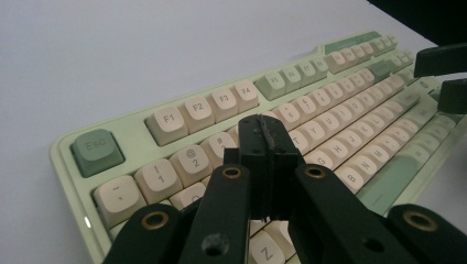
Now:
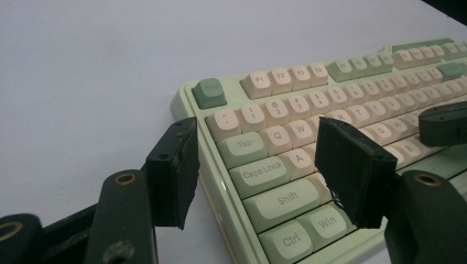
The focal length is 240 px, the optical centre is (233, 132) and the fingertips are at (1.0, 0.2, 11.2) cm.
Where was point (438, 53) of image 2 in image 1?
[368, 51]
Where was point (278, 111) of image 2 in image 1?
[195, 163]
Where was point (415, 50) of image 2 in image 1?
[347, 49]
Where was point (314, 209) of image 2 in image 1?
out of view
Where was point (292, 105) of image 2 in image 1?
[214, 148]
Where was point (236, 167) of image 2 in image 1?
out of view
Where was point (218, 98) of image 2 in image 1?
[109, 157]
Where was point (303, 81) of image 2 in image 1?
[228, 110]
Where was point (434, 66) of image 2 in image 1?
[365, 67]
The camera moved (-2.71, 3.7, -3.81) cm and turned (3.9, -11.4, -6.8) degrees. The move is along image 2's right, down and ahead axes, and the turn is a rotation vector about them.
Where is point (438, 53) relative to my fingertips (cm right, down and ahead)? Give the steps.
Same point in image 1: (368, 51)
Lens distortion: small
Corrected for the turn = (368, 51) rotated by (-3.9, 11.4, 6.8) degrees = (446, 80)
Parallax in y = 80 − 53 = 27 px
Pixels from centre = 80 − 132 = -52 px
Depth = (focal length × move down − pixels from centre × move ahead) ÷ parallax = (240 × 3.7 − (-52) × (-3.81)) ÷ 27 = (888 − 198.12) ÷ 27 = 689.88 ÷ 27 = 25.6 cm
Right of the camera ≈ 22.2 cm
Down from the camera ≈ -8.5 cm
From the fingertips = (right, down, depth) − fingertips = (22.2, -8.5, 25.6) − (1.0, 0.2, 11.2) = (21.2, -8.7, 14.4) cm
Between the fingers? no
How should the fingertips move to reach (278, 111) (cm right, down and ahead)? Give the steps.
Same point in image 1: (195, 163)
Lens distortion: small
Corrected for the turn = (195, 163) rotated by (-3.9, 11.4, 6.8) degrees = (238, 177)
Parallax in y = 177 − 111 = 66 px
Pixels from centre = 177 − 132 = 45 px
Depth = (focal length × move down − pixels from centre × move ahead) ÷ parallax = (240 × 3.7 − 45 × (-3.81)) ÷ 66 = (888 − (-171.45)) ÷ 66 = 1059.45 ÷ 66 = 16.1 cm
Right of the camera = (x − centre x) × depth ÷ focal length = (278 − 233) × 16.1 ÷ 240 = 3.0 cm
Down from the camera = (y − centre y) × depth ÷ focal length = (111 − 132) × 16.1 ÷ 240 = -1.4 cm
From the fingertips = (right, down, depth) − fingertips = (3.0, -1.4, 16.1) − (1.0, 0.2, 11.2) = (2.0, -1.6, 4.9) cm
Between the fingers? no
